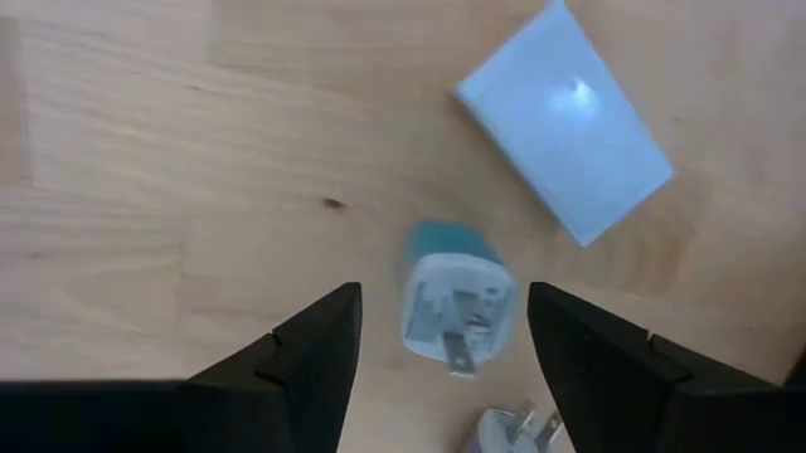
is it lined up with the purple plug @ column 510, row 428 within 4.6 centimeters or not
(Y/N) N.
Is the arm lined up on the pale blue block @ column 563, row 120, give or take 3 centimeters? (Y/N) N.
What is the distance between the camera and the pale blue block @ column 563, row 120? 12.0 centimeters.
